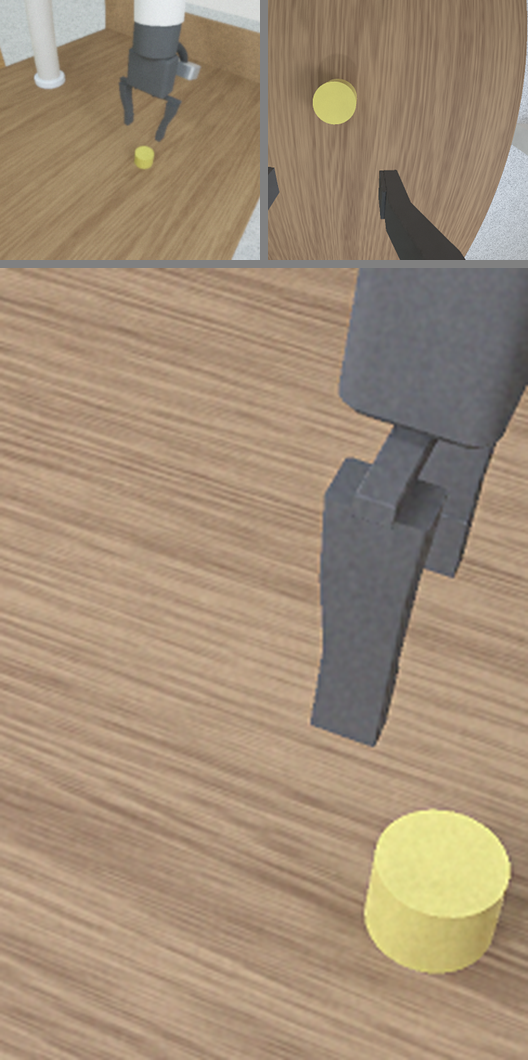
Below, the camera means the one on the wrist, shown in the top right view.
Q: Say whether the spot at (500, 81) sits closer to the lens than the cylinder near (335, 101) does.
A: No
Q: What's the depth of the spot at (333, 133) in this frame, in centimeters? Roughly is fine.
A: 22
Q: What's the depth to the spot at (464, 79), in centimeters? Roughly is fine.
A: 22
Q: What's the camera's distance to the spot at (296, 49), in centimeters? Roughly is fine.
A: 18
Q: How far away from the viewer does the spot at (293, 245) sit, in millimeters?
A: 269
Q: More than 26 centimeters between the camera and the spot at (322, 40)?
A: No
